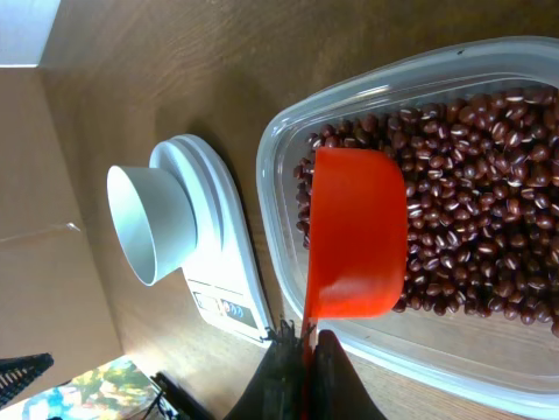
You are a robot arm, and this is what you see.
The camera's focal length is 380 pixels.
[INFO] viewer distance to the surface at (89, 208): 38 inches.
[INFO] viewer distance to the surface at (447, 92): 5 inches.
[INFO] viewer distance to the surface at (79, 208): 42 inches.
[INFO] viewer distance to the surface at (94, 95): 27 inches.
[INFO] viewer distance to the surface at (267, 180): 8 inches.
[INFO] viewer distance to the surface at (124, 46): 21 inches.
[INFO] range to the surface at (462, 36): 7 inches.
